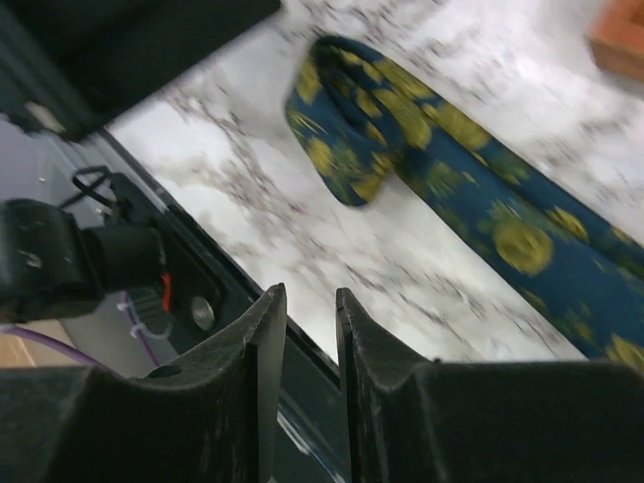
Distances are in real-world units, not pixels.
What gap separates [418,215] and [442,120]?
0.053 metres

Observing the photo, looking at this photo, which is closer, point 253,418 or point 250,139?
point 253,418

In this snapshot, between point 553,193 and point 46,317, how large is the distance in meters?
0.343

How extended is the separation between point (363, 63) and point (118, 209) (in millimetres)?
315

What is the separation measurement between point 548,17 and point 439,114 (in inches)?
2.37

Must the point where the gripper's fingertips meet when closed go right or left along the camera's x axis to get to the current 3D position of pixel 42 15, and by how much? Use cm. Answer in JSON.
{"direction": "left", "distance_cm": 7.2}

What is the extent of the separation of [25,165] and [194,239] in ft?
1.152

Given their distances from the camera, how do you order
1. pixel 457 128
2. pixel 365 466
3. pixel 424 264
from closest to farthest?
pixel 365 466 → pixel 457 128 → pixel 424 264

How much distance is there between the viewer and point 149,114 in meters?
0.369

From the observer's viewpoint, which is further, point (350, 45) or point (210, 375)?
point (350, 45)

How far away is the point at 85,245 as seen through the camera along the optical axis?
31.4cm

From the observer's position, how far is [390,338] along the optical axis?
93 millimetres

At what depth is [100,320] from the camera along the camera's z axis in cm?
49.8

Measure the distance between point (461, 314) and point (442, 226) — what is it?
0.050 m

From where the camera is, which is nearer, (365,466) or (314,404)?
(365,466)

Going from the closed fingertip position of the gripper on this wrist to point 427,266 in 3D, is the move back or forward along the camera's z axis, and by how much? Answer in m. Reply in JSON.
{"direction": "forward", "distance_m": 0.077}

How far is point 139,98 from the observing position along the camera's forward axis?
0.405ft

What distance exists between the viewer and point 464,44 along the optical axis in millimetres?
195

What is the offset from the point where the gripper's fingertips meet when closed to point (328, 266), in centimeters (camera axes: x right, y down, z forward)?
(0.8, -0.5, 12.0)

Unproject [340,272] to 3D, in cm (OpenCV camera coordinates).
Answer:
(1.0, 1.8, 26.3)

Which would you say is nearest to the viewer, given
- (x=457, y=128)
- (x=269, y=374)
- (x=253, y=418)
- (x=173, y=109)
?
(x=253, y=418)

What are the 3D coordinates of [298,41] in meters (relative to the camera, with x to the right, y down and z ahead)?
(-0.017, -0.131, 0.254)

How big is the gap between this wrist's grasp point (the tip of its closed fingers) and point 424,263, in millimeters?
100

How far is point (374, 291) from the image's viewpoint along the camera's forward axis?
0.818ft

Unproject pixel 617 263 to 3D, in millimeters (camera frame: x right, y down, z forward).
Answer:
(123, 8, 164)

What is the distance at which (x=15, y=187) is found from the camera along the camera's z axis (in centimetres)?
53.6

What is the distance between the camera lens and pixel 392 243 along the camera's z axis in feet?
0.776
